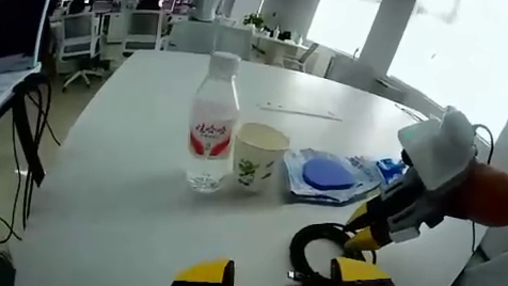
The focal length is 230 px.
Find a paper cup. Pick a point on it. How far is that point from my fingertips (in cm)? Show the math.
Where the fingertips would meet: at (278, 249), depth ≈ 12.4 cm
Paper cup: at (256, 154), depth ≈ 27.3 cm
Ahead = object depth - fingertip depth = 27.3 - 12.4 = 14.9 cm
Right of the fingertips ≈ -2.9 cm
Down from the fingertips ≈ -6.1 cm
Straight-line distance = √(ahead² + right² + down²) = √(14.9² + (-2.9)² + (-6.1)²) = 16.4 cm
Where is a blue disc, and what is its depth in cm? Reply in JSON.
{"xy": [324, 174], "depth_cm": 39.0}
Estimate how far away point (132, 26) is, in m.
1.709
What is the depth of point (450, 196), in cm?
18.3
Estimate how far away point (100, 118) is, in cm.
32.8
